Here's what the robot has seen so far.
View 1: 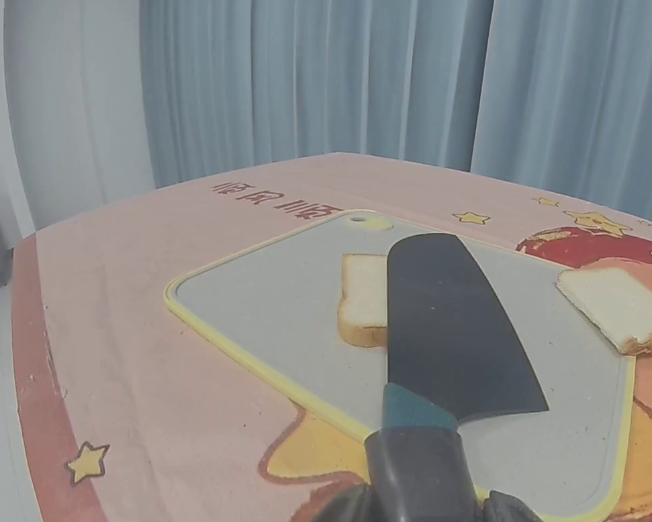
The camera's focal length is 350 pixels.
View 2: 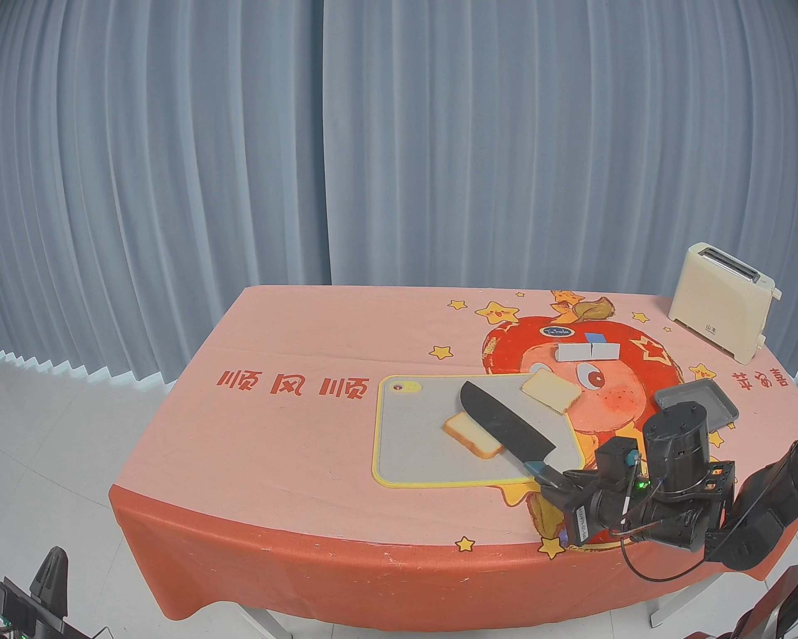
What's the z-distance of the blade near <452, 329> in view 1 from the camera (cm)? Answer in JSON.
{"value_cm": 13.6}
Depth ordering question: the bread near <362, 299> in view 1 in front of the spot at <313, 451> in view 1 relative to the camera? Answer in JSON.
{"value": false}
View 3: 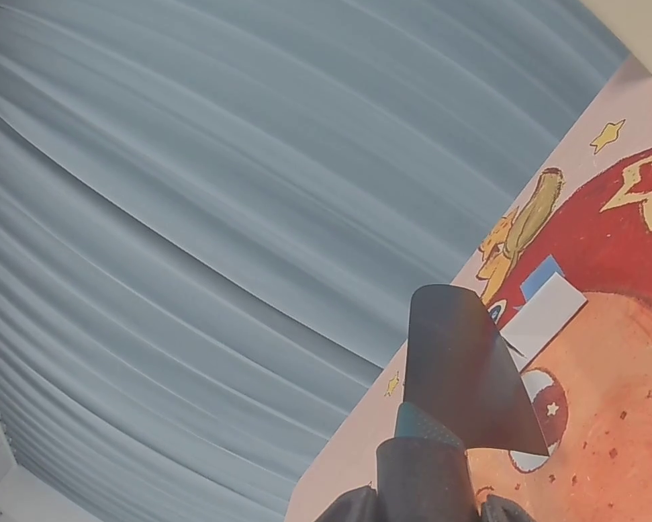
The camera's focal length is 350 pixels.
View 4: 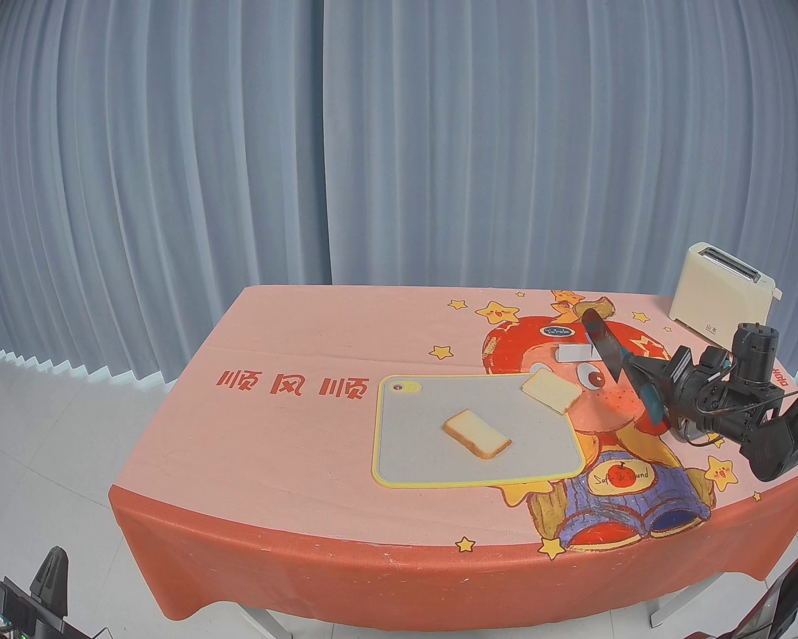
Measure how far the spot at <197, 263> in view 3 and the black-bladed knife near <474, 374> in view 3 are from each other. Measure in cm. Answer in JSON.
{"value_cm": 109.1}
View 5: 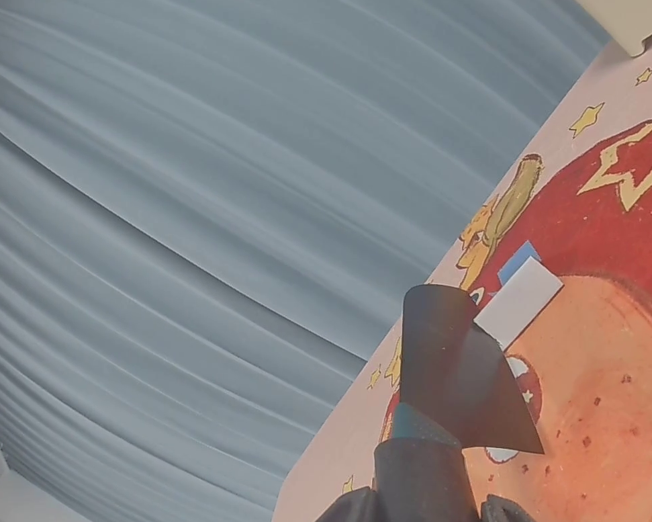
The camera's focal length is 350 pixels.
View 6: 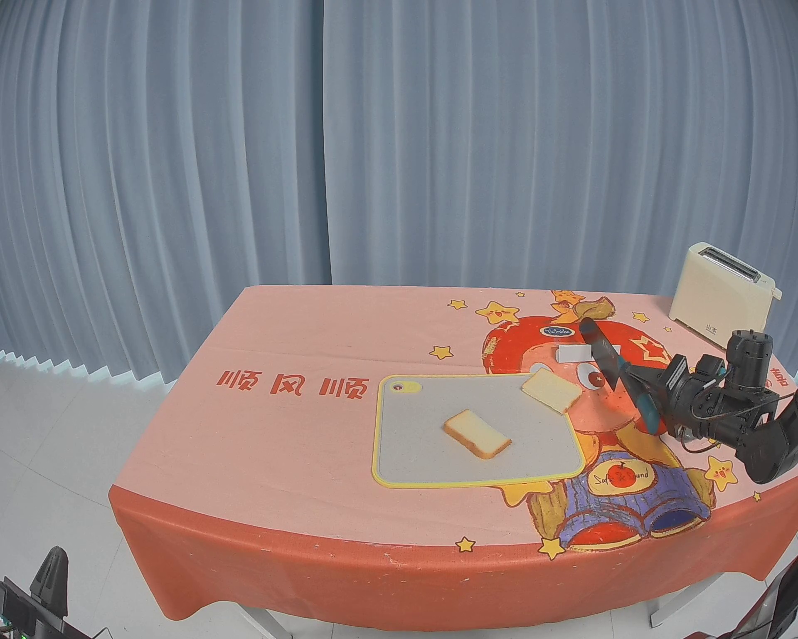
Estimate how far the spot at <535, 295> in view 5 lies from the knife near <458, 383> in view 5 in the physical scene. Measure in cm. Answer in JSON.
{"value_cm": 8.8}
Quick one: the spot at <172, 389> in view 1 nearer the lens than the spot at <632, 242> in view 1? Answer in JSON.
{"value": true}
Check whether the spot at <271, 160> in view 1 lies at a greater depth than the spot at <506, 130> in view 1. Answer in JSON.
{"value": true}
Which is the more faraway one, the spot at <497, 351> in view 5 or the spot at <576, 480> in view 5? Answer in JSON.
{"value": "spot at <497, 351> in view 5"}
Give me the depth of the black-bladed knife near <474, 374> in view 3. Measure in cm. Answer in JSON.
{"value_cm": 13.1}
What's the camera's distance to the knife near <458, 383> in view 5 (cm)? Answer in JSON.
{"value_cm": 13.0}
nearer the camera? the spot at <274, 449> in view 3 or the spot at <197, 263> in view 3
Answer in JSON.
{"value": "spot at <197, 263> in view 3"}
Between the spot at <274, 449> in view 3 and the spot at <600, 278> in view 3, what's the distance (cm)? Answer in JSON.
{"value_cm": 152.2}
